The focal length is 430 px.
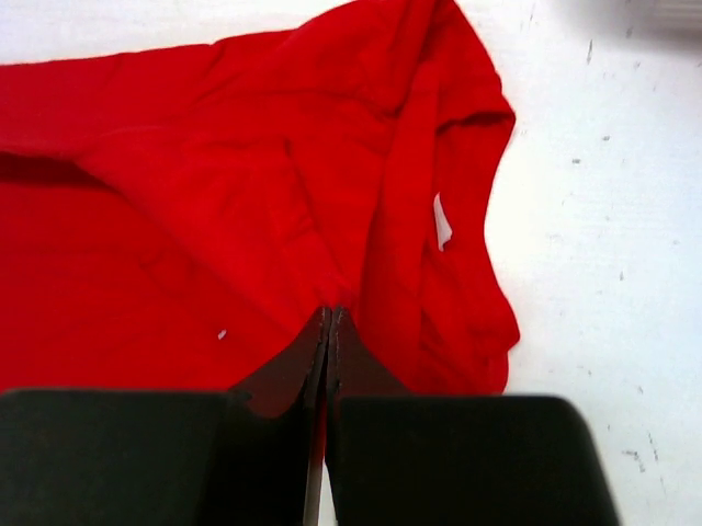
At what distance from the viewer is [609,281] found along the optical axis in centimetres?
25.1

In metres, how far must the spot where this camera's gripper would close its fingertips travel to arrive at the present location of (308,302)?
0.101

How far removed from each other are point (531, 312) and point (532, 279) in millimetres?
20

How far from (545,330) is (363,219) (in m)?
0.128

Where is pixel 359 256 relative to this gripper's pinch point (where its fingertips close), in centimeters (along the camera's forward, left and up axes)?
(10.7, -1.1, 2.4)

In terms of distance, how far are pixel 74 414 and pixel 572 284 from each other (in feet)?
0.883

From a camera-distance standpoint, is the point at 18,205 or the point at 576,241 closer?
the point at 576,241

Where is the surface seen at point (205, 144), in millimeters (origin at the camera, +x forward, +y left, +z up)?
(269, 92, 79)

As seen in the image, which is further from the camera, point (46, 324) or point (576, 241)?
point (46, 324)

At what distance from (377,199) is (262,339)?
0.114m

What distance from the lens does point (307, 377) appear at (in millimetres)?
85

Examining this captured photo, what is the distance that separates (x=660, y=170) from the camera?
0.823 feet

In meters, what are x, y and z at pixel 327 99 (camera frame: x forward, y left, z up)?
(0.272, 0.015, 0.108)

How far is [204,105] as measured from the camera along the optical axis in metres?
0.283

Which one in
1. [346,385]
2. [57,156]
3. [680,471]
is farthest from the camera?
[57,156]

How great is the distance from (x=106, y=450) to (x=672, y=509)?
1.034 feet

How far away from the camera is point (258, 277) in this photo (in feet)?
0.837

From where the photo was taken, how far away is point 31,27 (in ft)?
1.024

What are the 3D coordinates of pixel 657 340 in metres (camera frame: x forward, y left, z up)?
(0.246, -0.178, -0.041)

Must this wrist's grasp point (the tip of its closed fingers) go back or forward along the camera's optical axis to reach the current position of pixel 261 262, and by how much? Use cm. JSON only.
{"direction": "forward", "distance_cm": 10.7}

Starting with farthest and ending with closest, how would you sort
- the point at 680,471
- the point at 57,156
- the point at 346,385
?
1. the point at 57,156
2. the point at 680,471
3. the point at 346,385

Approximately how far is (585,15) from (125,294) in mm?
345

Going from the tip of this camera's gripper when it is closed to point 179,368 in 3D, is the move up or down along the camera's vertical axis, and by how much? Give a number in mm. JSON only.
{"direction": "down", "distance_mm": 49}

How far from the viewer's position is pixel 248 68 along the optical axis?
0.924ft

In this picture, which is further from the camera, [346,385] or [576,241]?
[576,241]

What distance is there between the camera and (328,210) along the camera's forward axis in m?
0.266

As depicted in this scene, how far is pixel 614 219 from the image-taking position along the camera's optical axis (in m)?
0.253
